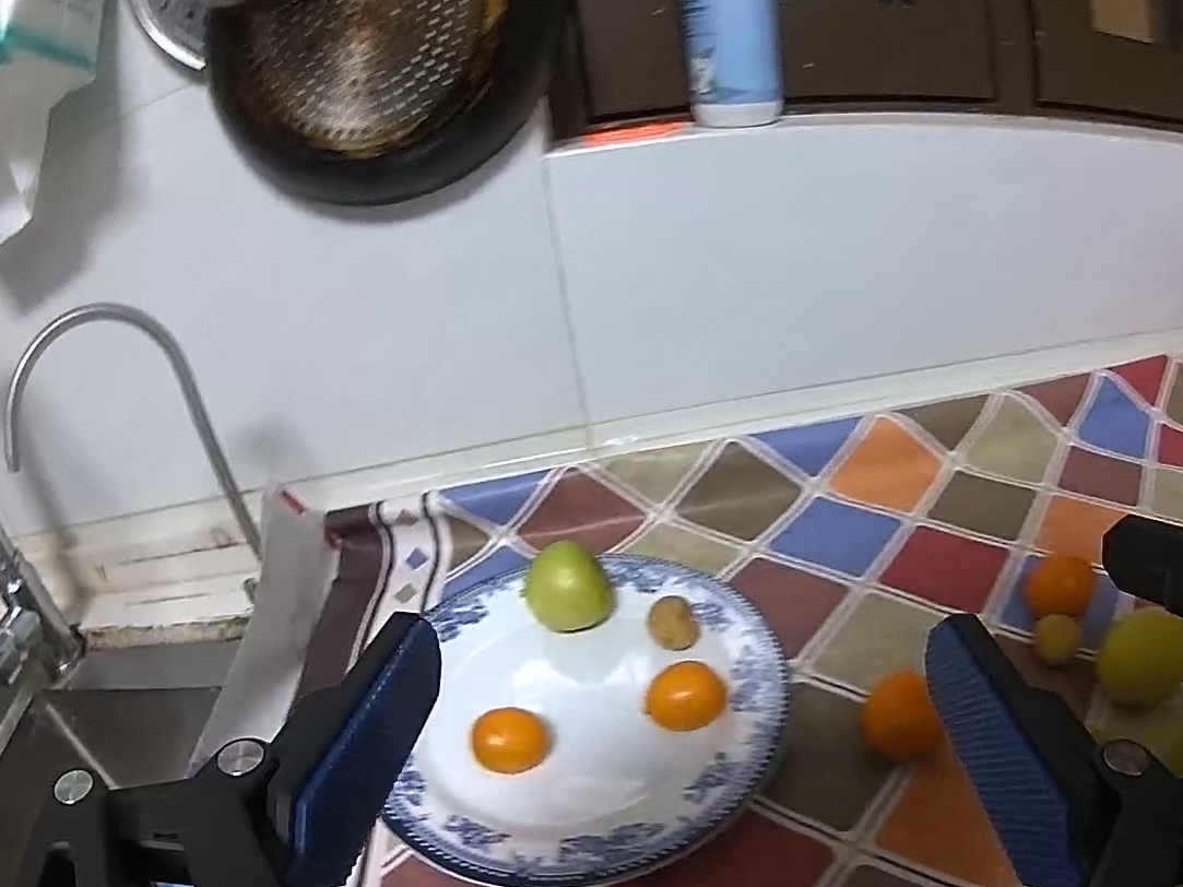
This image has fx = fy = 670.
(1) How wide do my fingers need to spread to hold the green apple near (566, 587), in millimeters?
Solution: 46 millimeters
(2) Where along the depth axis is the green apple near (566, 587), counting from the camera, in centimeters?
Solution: 34.5 centimeters
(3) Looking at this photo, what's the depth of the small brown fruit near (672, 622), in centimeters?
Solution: 33.7 centimeters
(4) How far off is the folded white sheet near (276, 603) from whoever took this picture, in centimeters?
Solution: 34.2 centimeters
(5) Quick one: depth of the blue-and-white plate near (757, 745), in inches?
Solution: 10.7 inches
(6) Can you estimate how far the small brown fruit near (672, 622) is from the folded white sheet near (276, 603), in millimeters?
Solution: 238 millimeters
